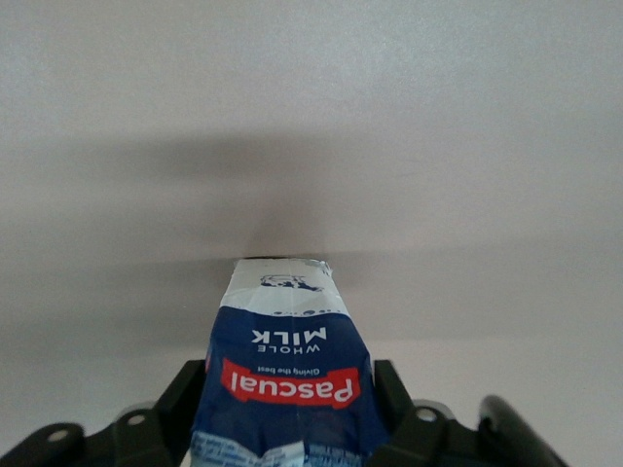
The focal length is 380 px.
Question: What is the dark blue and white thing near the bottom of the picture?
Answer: It is a package of Pascual whole milk, seen upside down.

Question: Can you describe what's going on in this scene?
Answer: A printed package appears upside down at the bottom of the view, between the black parts of a gripper. Behind it is a plain, pale grey surface with soft shadows across it.

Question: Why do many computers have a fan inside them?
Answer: The fan moves air over the hot parts to keep them from overheating.

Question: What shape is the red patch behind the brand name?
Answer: It is a wide, banner-like strip with uneven edges.

